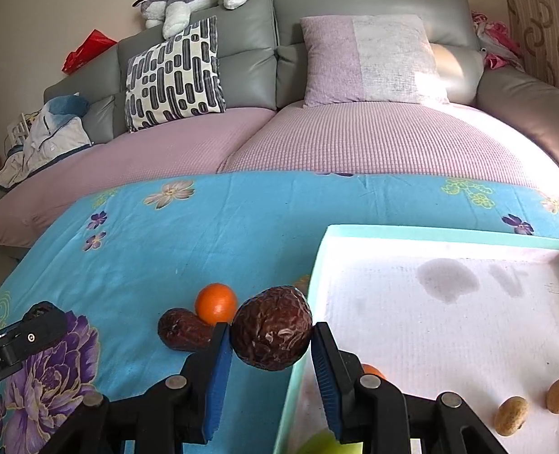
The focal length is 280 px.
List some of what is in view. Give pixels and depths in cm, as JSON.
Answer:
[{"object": "small orange", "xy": [216, 303], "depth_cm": 20.4}, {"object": "rounder wrinkled date", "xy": [270, 332], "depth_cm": 10.3}, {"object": "white tray", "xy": [451, 235], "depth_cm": 21.9}]

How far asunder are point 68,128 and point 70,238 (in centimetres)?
108.4

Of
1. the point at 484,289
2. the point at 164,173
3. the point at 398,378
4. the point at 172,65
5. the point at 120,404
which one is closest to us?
the point at 120,404

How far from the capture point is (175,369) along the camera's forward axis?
184 mm

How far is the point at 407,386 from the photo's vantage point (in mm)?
147

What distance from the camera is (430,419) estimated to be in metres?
0.058

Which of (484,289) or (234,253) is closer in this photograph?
(484,289)

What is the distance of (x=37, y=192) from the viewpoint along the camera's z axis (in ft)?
2.482

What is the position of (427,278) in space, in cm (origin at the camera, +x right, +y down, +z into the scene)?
(13.0, 4.2, 21.4)

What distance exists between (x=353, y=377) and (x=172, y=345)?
6.37 inches

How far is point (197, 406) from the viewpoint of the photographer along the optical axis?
0.063 meters

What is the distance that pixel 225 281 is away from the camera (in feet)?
0.838

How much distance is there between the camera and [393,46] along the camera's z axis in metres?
0.614

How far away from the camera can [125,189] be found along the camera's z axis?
1.523ft

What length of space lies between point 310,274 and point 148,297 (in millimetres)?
162

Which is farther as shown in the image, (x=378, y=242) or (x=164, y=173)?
(x=164, y=173)

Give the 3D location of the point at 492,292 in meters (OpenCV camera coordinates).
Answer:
(0.190, 0.051, 0.188)

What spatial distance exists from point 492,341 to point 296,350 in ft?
0.559
